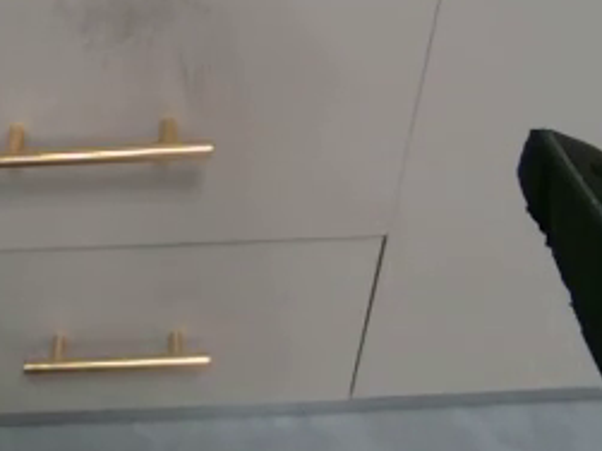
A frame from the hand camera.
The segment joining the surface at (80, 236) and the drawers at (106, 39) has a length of 0.171 m.
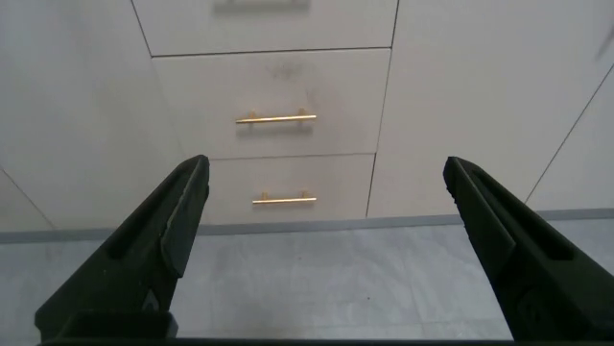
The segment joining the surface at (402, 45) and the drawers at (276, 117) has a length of 0.255 m.
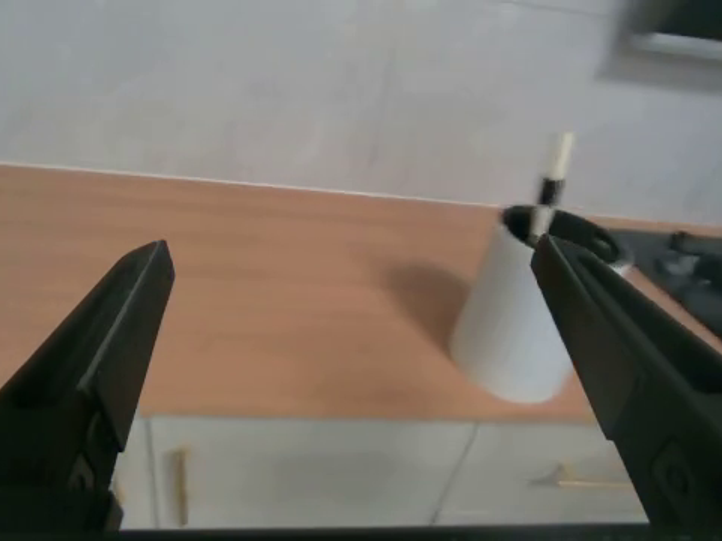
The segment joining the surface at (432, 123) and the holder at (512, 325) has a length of 0.572 m.
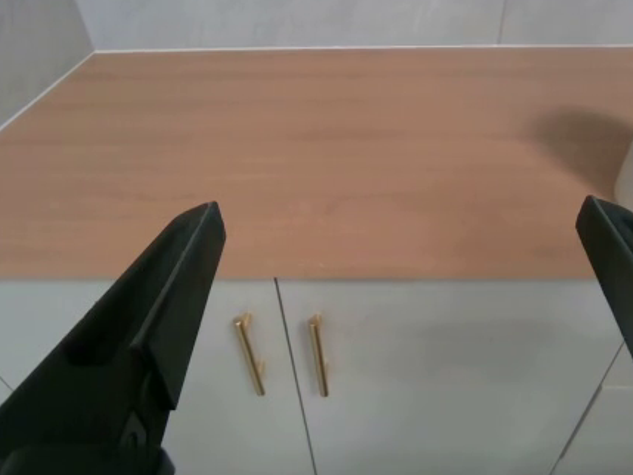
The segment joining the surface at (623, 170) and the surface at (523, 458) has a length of 0.530 m.
